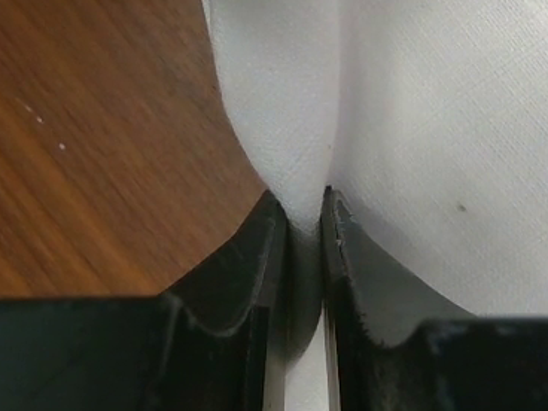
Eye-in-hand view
The gripper's remaining advance to be level with the off-white cloth napkin at (538,64) is 0.5 inches.
Measured sideways from the fingers, the position of the off-white cloth napkin at (538,64) is 2.0 inches right.
